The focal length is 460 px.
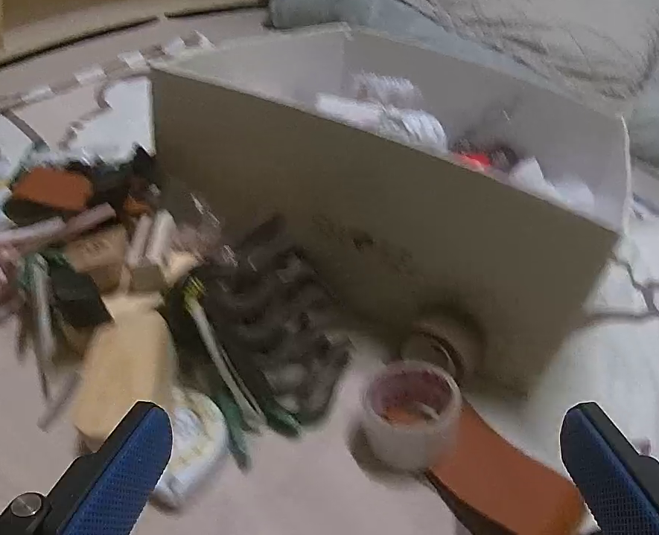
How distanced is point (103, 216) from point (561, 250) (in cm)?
25.7

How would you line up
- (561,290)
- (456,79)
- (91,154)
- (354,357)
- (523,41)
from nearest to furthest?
(561,290), (354,357), (91,154), (456,79), (523,41)

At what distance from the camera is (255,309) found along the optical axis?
19.5 cm

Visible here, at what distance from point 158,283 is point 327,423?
0.374 feet

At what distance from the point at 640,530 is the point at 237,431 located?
0.544 ft

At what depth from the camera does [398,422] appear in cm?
20.9

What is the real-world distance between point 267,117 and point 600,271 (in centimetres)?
18.3

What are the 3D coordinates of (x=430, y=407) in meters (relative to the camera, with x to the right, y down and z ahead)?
(0.047, 0.067, 0.208)

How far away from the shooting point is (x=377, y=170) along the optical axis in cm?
21.6

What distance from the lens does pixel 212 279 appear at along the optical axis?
7.36 inches

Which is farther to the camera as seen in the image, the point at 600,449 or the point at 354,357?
the point at 354,357

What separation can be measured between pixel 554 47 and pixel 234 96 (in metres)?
0.67

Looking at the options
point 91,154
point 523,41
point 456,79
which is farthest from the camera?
point 523,41

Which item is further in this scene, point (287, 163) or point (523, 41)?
point (523, 41)

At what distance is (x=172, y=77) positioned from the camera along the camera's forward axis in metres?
0.26

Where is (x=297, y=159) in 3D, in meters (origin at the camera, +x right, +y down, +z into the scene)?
(-0.017, -0.057, 0.240)

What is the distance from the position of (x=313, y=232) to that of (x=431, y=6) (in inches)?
26.96

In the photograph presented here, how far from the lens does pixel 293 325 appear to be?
8.44 inches

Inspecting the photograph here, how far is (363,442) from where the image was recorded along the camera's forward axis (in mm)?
203

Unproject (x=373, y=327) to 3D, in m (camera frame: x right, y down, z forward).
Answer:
(0.025, 0.034, 0.263)

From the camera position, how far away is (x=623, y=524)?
0.07 metres

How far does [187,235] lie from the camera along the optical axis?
0.28 m

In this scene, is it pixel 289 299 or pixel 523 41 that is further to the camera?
pixel 523 41
